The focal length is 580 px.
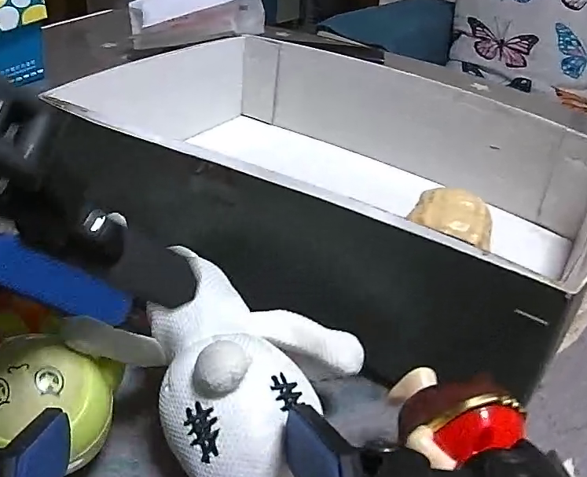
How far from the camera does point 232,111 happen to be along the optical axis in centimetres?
45.4

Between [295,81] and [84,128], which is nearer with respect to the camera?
[84,128]

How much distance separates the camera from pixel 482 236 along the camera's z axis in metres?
0.265

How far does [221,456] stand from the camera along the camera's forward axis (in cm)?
15.0

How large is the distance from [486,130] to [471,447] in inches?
9.95

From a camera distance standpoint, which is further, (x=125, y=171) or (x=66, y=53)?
(x=66, y=53)

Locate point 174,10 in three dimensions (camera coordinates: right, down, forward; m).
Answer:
(-0.114, -0.237, 0.564)

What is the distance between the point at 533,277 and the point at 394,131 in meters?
0.227

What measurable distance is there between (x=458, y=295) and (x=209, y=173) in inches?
4.39

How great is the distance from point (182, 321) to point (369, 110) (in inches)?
10.56

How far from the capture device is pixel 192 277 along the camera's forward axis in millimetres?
176

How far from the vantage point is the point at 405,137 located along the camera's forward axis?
39.5 centimetres

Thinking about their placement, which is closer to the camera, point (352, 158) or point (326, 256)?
point (326, 256)

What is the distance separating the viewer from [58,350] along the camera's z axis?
0.175m

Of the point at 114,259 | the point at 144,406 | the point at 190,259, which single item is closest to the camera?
the point at 114,259

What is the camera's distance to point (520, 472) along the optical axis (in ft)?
0.283

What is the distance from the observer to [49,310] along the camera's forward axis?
18.8 cm

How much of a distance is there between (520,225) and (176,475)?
26.7 centimetres

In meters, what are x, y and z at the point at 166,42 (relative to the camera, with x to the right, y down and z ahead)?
(-0.127, -0.209, 0.586)

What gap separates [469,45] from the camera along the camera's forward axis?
1616 mm

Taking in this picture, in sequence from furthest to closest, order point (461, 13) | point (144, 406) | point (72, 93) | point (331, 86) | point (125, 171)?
1. point (461, 13)
2. point (331, 86)
3. point (72, 93)
4. point (125, 171)
5. point (144, 406)

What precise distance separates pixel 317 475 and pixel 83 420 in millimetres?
88

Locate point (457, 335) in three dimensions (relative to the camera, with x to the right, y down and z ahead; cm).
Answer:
(6.2, 3.4, 20.9)
